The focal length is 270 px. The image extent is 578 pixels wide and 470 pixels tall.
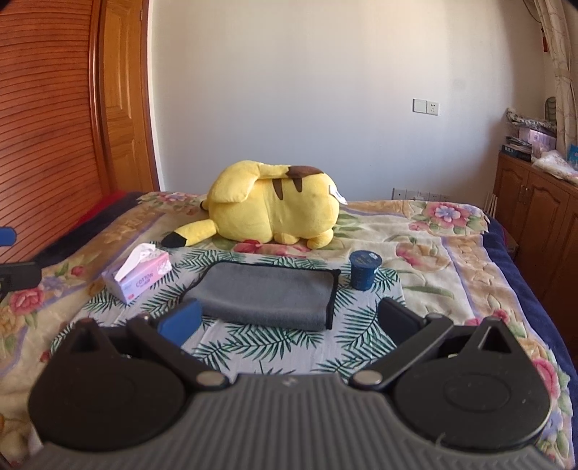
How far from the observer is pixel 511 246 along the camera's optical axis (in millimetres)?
1125

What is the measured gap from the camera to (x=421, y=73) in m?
1.243

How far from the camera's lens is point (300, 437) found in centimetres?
3.9

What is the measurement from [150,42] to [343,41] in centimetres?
141.0

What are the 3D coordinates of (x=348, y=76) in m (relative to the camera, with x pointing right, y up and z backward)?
(0.340, 0.961, -1.363)

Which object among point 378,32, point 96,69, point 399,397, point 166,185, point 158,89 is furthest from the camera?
point 166,185

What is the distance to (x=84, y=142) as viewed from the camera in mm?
730

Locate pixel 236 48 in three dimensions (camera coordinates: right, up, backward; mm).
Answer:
(-350, 1217, -1384)

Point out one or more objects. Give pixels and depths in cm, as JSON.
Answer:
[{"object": "pink tissue box", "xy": [139, 277], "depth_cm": 50.3}, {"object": "dark blue cup", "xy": [365, 269], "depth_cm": 51.2}]

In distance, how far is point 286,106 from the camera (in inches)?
60.14

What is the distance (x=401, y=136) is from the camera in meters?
1.462

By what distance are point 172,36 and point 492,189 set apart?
250.9cm

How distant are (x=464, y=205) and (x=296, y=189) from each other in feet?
2.219

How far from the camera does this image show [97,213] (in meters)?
0.802

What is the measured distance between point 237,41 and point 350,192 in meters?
1.264

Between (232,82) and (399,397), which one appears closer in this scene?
(399,397)

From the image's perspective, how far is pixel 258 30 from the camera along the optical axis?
4.269 ft

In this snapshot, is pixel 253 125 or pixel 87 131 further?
pixel 253 125
